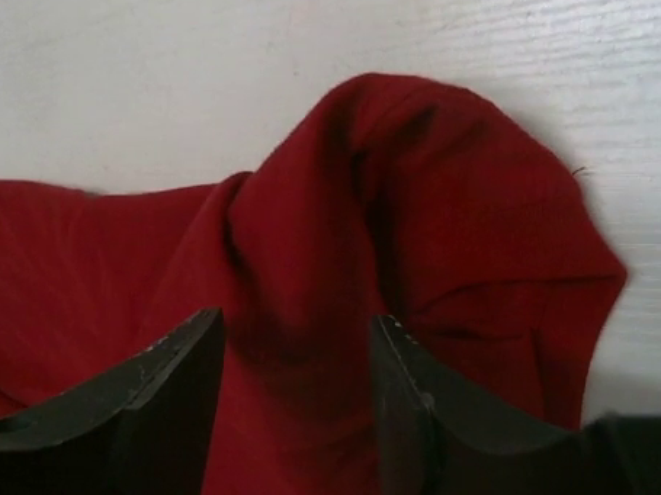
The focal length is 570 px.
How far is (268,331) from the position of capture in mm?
170

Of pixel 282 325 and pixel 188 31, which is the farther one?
pixel 188 31

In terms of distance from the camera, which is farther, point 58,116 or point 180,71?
point 58,116

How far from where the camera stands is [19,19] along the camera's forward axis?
11.83 inches

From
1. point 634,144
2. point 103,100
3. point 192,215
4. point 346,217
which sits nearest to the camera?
point 634,144

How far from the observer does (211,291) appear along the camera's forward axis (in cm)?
18.2

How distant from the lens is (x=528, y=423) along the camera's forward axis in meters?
0.078

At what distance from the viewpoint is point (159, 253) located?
0.233 metres

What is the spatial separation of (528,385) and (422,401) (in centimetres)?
7.7

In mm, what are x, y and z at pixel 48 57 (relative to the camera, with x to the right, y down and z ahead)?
(-144, -97, 289)

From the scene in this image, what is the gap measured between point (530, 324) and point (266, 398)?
0.263 ft

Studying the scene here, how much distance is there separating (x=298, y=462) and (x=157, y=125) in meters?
0.153

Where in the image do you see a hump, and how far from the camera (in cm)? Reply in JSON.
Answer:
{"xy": [433, 186], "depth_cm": 16.0}

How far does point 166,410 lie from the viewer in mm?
87

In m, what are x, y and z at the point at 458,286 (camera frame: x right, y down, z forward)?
(0.036, 0.011, 0.162)

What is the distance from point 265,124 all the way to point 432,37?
6.9cm

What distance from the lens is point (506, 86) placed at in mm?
155

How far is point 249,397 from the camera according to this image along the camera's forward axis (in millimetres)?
176
